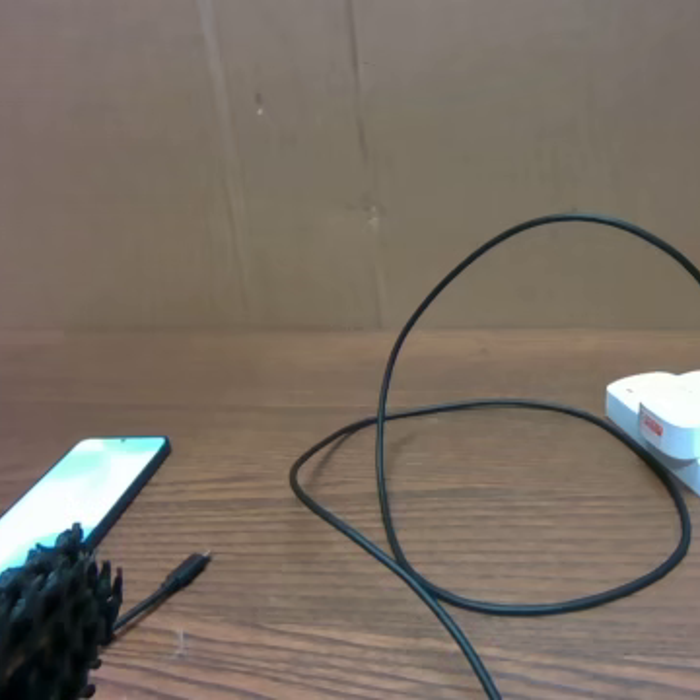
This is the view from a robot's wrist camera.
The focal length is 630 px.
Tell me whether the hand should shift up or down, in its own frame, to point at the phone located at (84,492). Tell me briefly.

Move the gripper down.

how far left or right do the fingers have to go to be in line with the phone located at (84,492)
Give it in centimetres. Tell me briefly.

Looks like 23.7cm to the left.

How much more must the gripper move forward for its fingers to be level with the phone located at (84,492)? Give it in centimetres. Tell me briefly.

That'd be 27.1cm.

